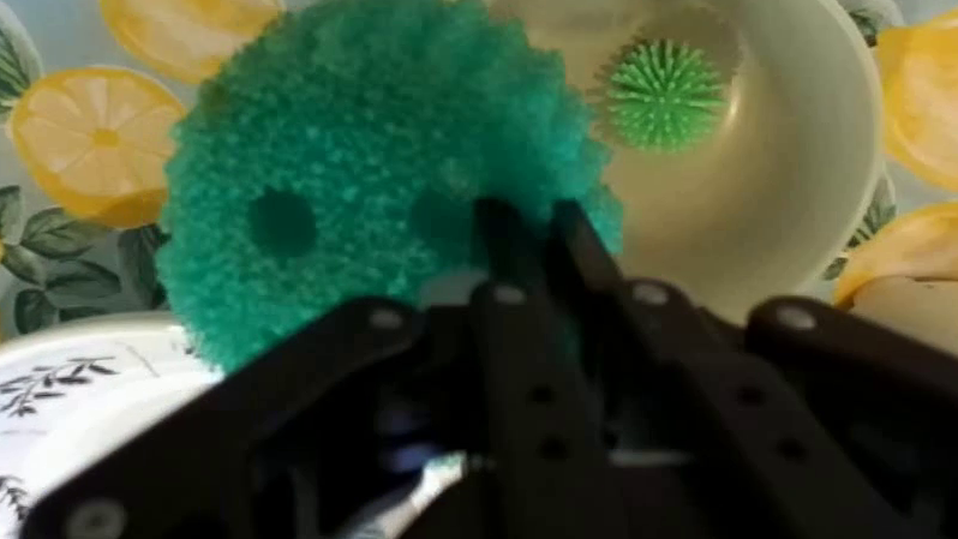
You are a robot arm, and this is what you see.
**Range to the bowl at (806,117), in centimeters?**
Around 30.5 centimeters.

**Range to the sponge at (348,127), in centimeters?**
Around 16.5 centimeters.

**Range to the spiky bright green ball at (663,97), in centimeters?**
Around 31.7 centimeters.

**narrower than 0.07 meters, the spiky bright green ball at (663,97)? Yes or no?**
Yes

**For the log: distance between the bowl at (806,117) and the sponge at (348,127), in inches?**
Straight line: 8.2 inches.

